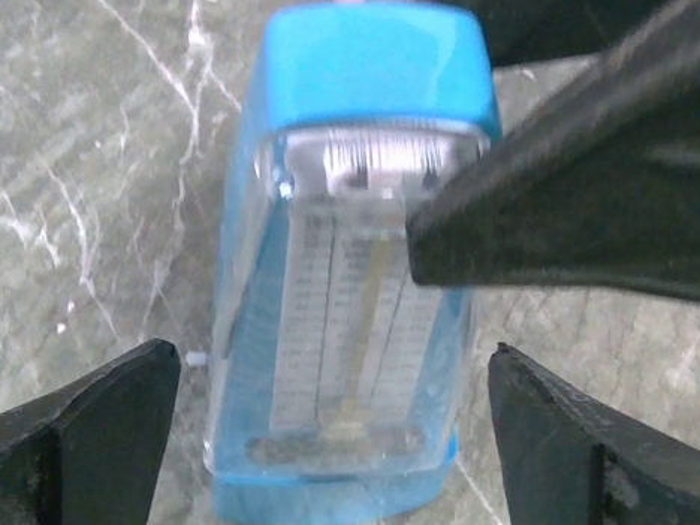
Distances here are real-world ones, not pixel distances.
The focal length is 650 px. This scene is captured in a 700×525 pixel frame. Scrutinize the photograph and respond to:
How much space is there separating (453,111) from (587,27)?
1.86 inches

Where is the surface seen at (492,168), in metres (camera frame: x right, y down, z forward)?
(0.019, -0.012, 0.086)

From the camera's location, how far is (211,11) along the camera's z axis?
37.0cm

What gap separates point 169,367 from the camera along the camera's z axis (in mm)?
143

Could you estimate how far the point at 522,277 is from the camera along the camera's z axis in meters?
0.094

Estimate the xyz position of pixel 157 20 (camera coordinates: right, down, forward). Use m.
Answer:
(-0.107, -0.135, 0.364)

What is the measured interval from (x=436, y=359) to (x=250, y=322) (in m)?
0.038

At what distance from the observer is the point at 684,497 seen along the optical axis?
64mm

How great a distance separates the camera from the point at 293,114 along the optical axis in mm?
97

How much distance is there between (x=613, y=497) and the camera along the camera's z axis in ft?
0.250

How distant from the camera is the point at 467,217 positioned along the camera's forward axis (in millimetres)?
88

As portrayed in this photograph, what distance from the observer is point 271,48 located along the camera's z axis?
0.107 metres

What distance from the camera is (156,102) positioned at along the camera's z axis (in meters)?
0.340

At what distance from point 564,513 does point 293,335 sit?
53 mm

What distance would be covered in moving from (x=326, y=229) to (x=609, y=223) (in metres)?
0.039

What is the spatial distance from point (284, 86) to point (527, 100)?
28.9 centimetres

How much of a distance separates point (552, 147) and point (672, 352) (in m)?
0.264

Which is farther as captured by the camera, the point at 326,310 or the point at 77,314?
the point at 77,314

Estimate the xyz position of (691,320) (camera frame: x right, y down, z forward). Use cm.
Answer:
(16.7, 2.9, 31.1)

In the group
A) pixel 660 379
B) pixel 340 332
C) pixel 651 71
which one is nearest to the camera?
pixel 651 71

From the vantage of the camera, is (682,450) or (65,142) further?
(65,142)

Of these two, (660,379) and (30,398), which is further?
(660,379)

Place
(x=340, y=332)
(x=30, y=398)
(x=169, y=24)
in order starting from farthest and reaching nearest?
1. (x=169, y=24)
2. (x=30, y=398)
3. (x=340, y=332)
